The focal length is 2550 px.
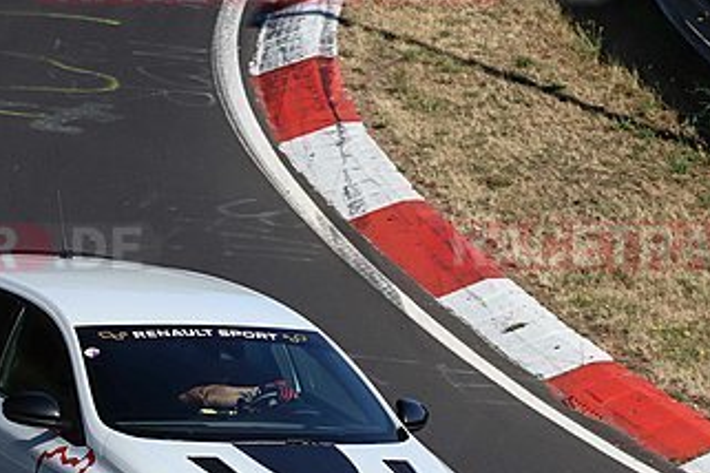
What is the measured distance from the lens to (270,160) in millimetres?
18090

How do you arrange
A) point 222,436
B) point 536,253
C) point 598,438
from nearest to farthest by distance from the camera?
point 222,436
point 598,438
point 536,253

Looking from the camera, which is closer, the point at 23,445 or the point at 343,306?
the point at 23,445

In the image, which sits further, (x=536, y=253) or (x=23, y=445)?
(x=536, y=253)

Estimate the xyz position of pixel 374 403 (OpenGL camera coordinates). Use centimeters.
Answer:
(9, -74, -1127)

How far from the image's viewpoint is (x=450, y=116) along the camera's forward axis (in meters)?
18.8

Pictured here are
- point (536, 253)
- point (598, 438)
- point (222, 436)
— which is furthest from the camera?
point (536, 253)

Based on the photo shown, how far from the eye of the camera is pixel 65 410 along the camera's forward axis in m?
10.7

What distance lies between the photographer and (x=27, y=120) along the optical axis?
61.9ft

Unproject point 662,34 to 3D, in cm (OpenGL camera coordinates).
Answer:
(244, 161, -2033)

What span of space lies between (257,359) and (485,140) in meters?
7.40

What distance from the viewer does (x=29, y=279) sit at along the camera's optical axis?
11.6 meters

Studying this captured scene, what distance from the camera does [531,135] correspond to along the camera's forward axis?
18.6m

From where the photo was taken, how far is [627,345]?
1536cm

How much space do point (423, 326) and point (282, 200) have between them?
226cm

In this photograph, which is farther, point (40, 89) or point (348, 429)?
point (40, 89)

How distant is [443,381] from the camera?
575 inches

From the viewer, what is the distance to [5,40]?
2066cm

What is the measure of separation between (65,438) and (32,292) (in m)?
1.10

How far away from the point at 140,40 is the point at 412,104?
294 cm

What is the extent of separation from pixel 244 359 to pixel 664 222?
659 centimetres

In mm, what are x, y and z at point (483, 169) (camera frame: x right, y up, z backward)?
(900, 473, -17912)

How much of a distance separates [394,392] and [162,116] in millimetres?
5246
